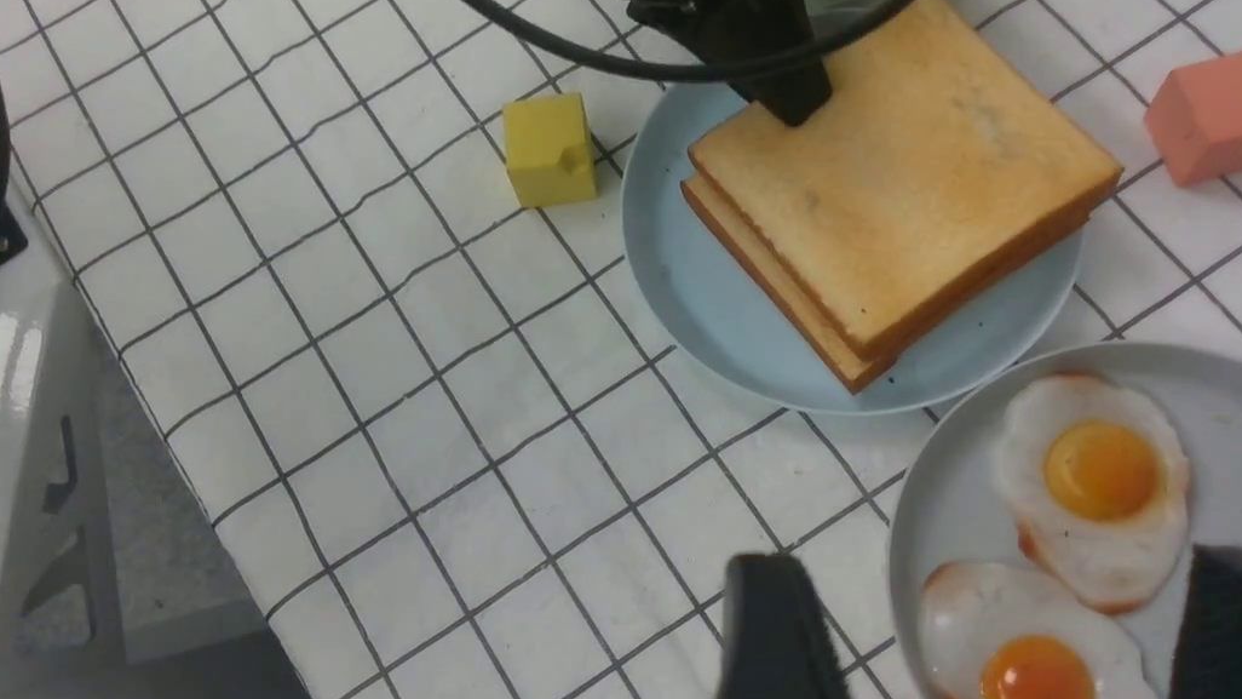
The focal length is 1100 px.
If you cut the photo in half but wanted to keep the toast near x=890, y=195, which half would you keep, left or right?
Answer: Right
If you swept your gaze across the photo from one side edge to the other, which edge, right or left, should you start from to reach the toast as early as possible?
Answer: Right
